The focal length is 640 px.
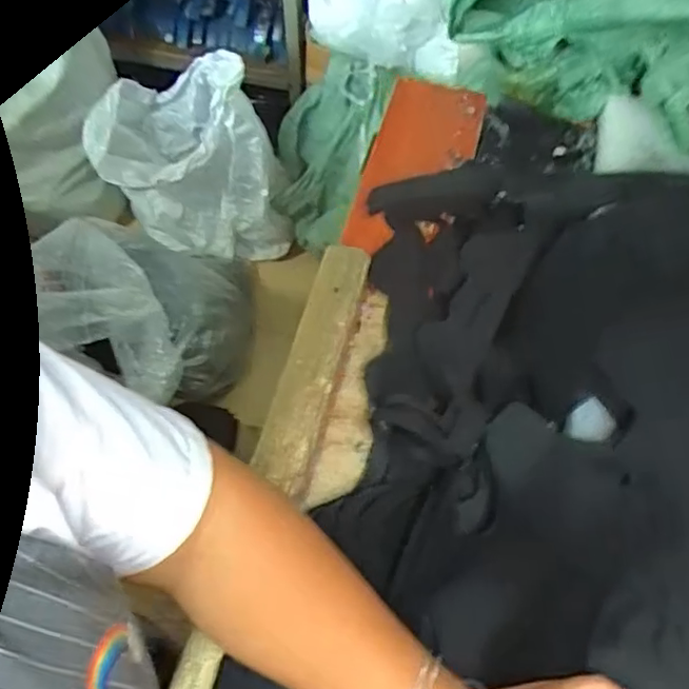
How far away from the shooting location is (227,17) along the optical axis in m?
1.475

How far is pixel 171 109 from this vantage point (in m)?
1.461

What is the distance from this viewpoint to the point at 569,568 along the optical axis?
0.450m

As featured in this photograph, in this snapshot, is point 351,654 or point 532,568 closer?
point 351,654

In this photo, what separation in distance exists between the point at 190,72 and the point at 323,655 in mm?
1273

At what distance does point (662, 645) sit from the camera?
41.5cm

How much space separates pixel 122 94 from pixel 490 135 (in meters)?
1.071

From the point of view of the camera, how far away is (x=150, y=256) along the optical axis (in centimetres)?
142.4

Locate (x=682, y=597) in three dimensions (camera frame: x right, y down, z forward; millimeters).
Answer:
(222, 167, 423)

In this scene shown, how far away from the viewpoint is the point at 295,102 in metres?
1.467

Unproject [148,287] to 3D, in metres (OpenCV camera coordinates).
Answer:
(-0.418, -0.122, 1.370)

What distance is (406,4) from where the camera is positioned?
1314mm

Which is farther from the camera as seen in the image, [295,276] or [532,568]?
[295,276]

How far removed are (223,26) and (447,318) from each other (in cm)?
124.8

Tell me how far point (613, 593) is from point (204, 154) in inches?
48.34

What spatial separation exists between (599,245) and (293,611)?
1.457 feet

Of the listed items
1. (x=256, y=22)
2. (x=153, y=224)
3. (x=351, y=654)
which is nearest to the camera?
(x=351, y=654)

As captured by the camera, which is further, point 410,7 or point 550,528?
point 410,7

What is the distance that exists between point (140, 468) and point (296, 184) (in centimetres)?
130.5

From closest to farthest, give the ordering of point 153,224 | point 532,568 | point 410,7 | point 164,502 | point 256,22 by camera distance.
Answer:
point 164,502 → point 532,568 → point 410,7 → point 256,22 → point 153,224

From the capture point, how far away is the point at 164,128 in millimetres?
1504

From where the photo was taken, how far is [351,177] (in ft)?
4.873

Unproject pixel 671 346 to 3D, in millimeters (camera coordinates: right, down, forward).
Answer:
(283, 1, 557)
